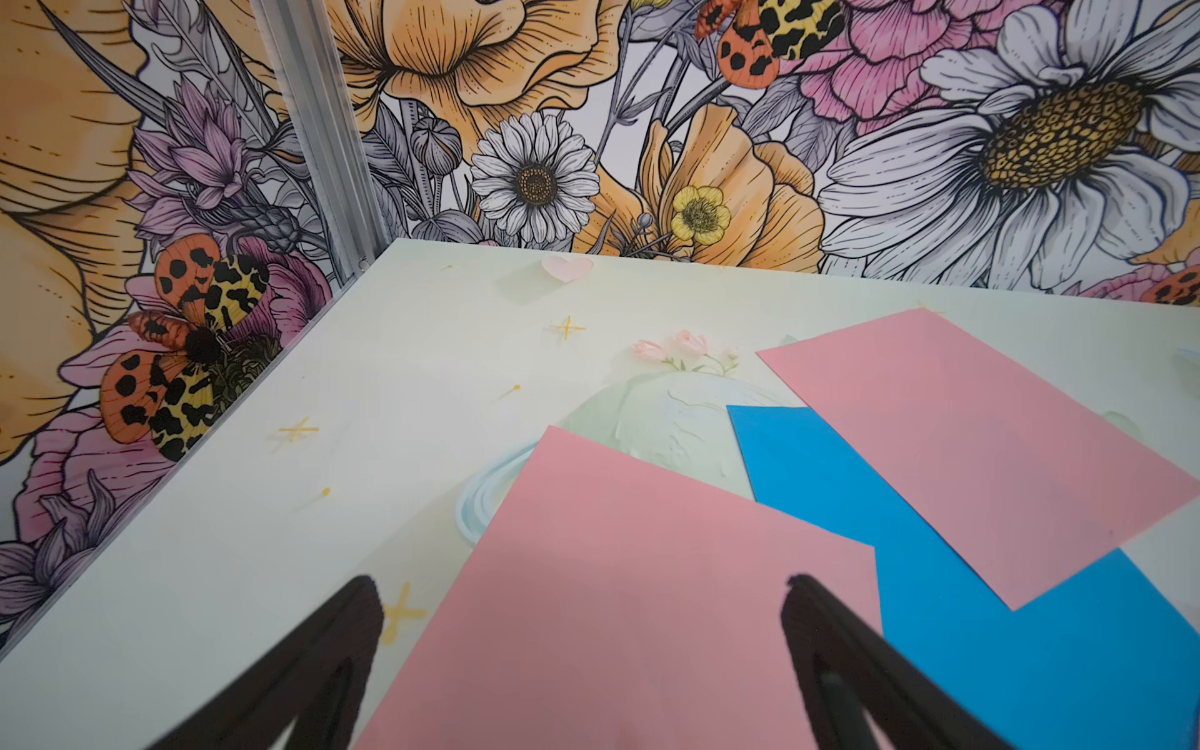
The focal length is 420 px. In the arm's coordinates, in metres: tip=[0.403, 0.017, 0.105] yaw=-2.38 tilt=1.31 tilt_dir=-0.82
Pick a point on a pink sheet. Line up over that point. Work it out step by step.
Pink sheet: at (1027, 480)
Where the gripper would land: (579, 709)
Error right in the picture ≈ 0.263 m
Error up in the picture ≈ 0.105 m
Picture right, in the arm's axes = (cos(yaw), sin(yaw)) = (cos(-2.38), sin(-2.38)) = (-0.724, -0.690)
Picture up, in the arm's axes = (-sin(yaw), cos(yaw)) = (0.690, -0.724)
Move = error right · picture right + error up · picture up = 0.263 · (-0.724, -0.690) + 0.105 · (0.690, -0.724) = (-0.118, -0.257) m
New position = tip + move = (0.403, 0.017) + (-0.118, -0.257) = (0.285, -0.240) m
Distance to move = √((-0.118)² + (-0.257)²) = 0.283 m
Already lined up (within 0.02 m)? 0.283 ≥ 0.02, so no
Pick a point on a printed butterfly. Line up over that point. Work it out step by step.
Printed butterfly: at (156, 386)
Where the gripper would land: (579, 709)
Error right in the picture ≈ -0.266 m
Error up in the picture ≈ 0.147 m
Picture right, in the arm's axes = (cos(yaw), sin(yaw)) = (cos(-2.38), sin(-2.38)) = (-0.724, -0.690)
Picture up, in the arm's axes = (-sin(yaw), cos(yaw)) = (0.690, -0.724)
Move = error right · picture right + error up · picture up = -0.266 · (-0.724, -0.690) + 0.147 · (0.690, -0.724) = (0.294, 0.077) m
New position = tip + move = (0.403, 0.017) + (0.294, 0.077) = (0.697, 0.094) m
Distance to move = √(0.294² + 0.077²) = 0.304 m
Already lined up (within 0.02 m)? 0.304 ≥ 0.02, so no
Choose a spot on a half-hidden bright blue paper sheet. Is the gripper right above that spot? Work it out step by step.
Half-hidden bright blue paper sheet: at (1077, 670)
Where the gripper would land: (579, 709)
Error right in the picture ≈ 0.214 m
Error up in the picture ≈ 0.016 m
Picture right, in the arm's axes = (cos(yaw), sin(yaw)) = (cos(-2.38), sin(-2.38)) = (-0.724, -0.690)
Picture up, in the arm's axes = (-sin(yaw), cos(yaw)) = (0.690, -0.724)
Move = error right · picture right + error up · picture up = 0.214 · (-0.724, -0.690) + 0.016 · (0.690, -0.724) = (-0.144, -0.159) m
New position = tip + move = (0.403, 0.017) + (-0.144, -0.159) = (0.259, -0.142) m
Distance to move = √((-0.144)² + (-0.159)²) = 0.215 m
Lined up (within 0.02 m)? 0.215 ≥ 0.02, so no
